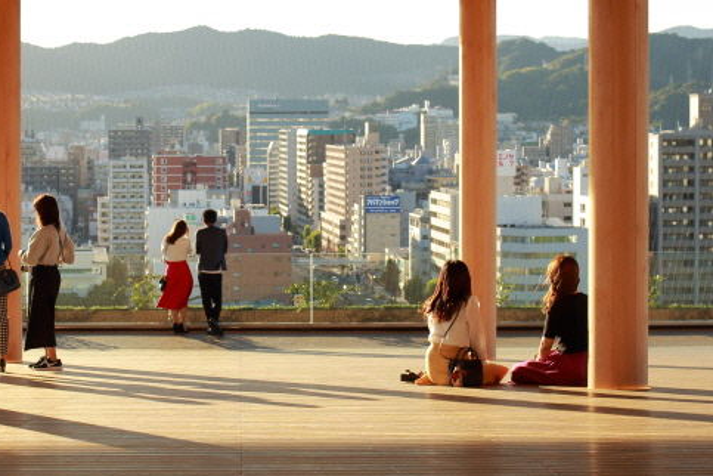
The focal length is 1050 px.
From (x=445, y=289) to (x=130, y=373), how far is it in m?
3.58

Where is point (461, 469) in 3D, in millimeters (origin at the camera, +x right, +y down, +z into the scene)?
(624, 1398, 6676)

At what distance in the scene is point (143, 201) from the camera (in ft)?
57.1

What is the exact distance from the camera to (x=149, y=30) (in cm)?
4036

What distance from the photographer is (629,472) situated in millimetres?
6759

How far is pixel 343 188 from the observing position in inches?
882

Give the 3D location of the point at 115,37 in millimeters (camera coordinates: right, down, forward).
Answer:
(-8866, -7367, 37815)

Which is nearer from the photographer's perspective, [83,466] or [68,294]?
[83,466]

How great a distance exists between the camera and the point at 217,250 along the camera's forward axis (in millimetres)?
15526

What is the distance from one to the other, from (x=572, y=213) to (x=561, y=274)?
66.3 inches

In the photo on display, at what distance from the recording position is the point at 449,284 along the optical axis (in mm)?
9888

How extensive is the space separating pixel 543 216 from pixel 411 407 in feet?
22.4

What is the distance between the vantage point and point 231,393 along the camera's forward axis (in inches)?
383

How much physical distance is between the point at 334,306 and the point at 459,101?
3.77 metres

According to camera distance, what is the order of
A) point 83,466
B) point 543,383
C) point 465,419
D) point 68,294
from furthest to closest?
point 68,294 > point 543,383 > point 465,419 > point 83,466

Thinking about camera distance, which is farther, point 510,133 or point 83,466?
point 510,133

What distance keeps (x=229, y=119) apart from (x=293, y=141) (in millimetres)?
8459

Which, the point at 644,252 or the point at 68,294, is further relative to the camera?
the point at 68,294

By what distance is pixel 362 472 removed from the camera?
6516 mm

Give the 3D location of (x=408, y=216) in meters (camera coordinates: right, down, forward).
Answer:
(0.84, -0.37, 17.69)

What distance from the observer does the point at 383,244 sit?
1735 centimetres

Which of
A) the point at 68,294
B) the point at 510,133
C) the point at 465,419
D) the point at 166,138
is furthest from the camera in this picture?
the point at 166,138

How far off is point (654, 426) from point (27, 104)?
15.0m
